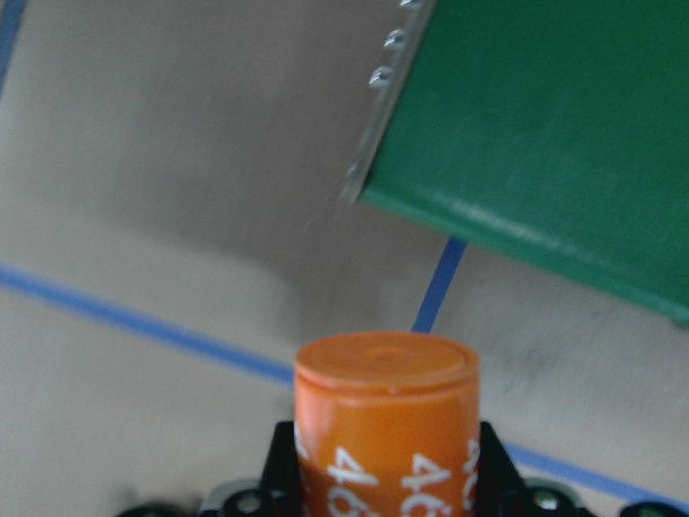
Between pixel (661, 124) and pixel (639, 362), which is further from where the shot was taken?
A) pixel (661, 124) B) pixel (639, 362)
B) pixel (639, 362)
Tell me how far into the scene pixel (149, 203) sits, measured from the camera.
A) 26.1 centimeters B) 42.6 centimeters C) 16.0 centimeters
A) 26.1 centimeters
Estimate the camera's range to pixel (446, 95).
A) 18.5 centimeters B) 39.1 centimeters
A) 18.5 centimeters
